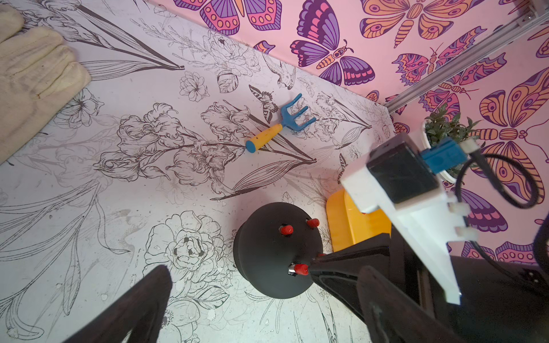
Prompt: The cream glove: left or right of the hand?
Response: Left

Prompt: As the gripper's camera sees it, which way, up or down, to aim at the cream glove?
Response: Up

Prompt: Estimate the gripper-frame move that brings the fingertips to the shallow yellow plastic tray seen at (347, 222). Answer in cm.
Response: 15.4 centimeters right; 15.7 centimeters down; 21.4 centimeters forward

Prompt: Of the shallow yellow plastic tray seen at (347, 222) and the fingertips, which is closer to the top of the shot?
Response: The shallow yellow plastic tray seen at (347, 222)

